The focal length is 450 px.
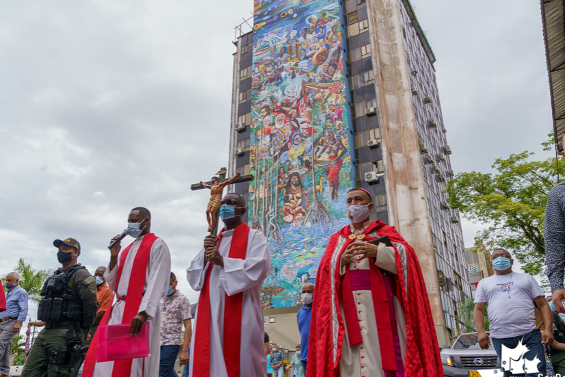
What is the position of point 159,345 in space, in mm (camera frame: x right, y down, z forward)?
(-1239, 1571, 4495)

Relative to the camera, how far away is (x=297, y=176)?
106 ft

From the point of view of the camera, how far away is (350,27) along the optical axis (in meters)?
36.0

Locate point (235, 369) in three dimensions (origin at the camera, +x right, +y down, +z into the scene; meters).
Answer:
(-0.41, 1.58, 3.94)

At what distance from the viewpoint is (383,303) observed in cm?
371

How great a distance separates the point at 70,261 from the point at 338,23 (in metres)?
33.4

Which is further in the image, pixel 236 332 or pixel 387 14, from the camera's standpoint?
pixel 387 14

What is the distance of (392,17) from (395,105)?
7711 millimetres

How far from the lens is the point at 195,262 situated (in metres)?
4.52

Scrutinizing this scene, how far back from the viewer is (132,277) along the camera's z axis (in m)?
4.53

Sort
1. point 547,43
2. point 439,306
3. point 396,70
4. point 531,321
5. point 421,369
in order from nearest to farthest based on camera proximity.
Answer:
1. point 421,369
2. point 531,321
3. point 547,43
4. point 439,306
5. point 396,70

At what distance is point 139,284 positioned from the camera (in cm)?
450

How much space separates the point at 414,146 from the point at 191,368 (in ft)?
99.3

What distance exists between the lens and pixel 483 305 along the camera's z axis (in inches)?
227

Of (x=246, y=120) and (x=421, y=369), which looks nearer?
(x=421, y=369)

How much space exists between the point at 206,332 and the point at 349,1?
37.2m

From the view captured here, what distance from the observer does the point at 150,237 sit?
4921 millimetres

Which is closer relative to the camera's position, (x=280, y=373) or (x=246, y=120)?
(x=280, y=373)

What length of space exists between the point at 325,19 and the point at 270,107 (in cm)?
805

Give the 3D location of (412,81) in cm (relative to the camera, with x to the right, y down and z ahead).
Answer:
(1011, -829, 3577)

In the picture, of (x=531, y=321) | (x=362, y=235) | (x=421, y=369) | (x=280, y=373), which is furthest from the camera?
(x=280, y=373)

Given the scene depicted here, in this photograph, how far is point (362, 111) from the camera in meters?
33.1

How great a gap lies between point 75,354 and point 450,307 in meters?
32.1
